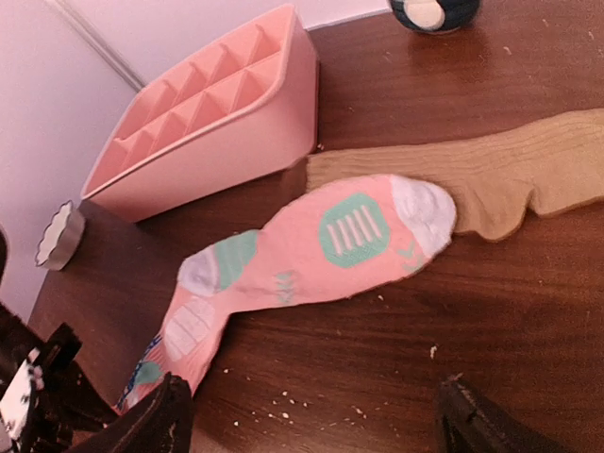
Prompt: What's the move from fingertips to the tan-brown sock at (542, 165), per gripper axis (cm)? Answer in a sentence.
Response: In the end effector's own frame, reaching the tan-brown sock takes a move of 15.9 centimetres right, 5.4 centimetres up and 11.5 centimetres forward.

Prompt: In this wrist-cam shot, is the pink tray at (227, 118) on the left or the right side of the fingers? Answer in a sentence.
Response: From the hand's current position, the pink tray is to the left.

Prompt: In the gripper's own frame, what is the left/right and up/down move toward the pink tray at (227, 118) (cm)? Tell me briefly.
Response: You'd move 6.5 centimetres left and 6.8 centimetres up.

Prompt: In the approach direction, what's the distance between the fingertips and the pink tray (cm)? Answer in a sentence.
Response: Projected onto the approach axis, the distance from the fingertips to the pink tray comes to 19.0 centimetres.

